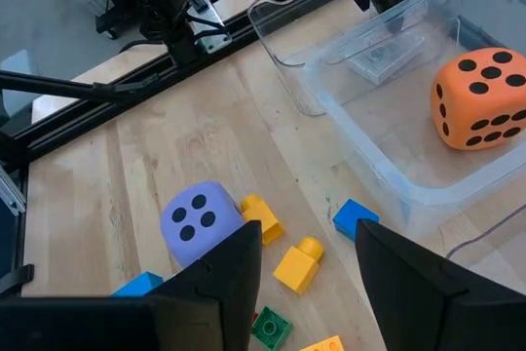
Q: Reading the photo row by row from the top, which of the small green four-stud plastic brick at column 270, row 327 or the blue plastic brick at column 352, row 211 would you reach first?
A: The blue plastic brick
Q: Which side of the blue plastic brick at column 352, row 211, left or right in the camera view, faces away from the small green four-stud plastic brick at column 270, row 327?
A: Right
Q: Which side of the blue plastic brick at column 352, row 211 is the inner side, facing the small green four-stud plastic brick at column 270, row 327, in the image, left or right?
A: Left
